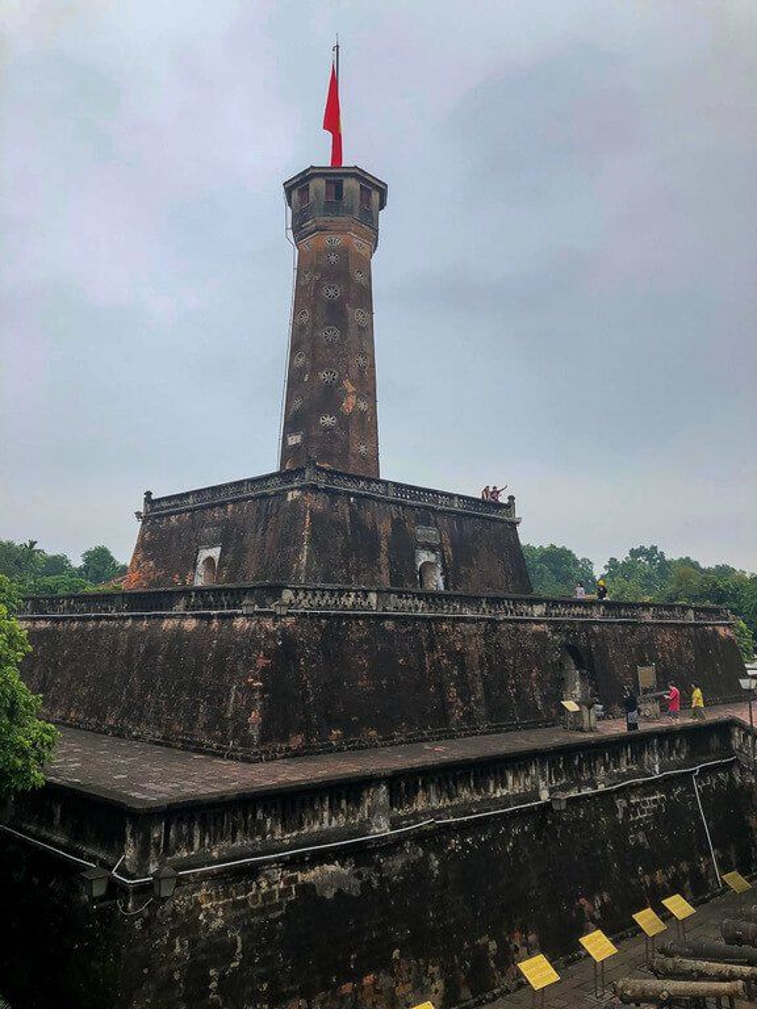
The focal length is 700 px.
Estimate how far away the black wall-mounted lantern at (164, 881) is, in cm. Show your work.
Endpoints: (165, 866), (165, 900)
True size ≈ 35.7 cm
Size in the image = 900 - 866 = 34 px
Depth = focal length × true size / size in the image = 700 × 35.7 / 34 = 735.0 cm
